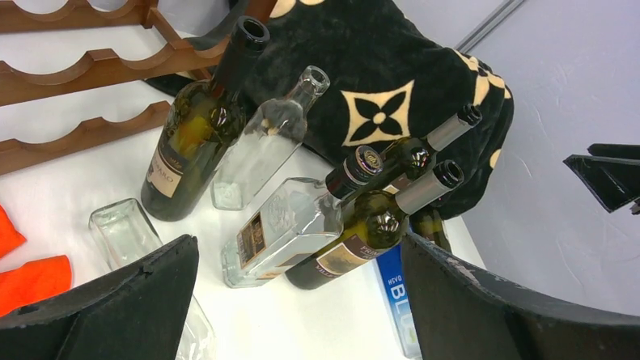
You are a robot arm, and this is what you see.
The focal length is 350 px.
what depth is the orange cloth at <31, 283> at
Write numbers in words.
Thirty-three centimetres.

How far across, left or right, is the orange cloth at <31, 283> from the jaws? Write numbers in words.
Twenty-six centimetres left.

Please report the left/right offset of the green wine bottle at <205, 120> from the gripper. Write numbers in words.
Nine centimetres left.

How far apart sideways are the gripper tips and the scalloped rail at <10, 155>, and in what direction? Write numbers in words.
Thirty-two centimetres left.

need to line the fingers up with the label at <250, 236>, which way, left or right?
Left.

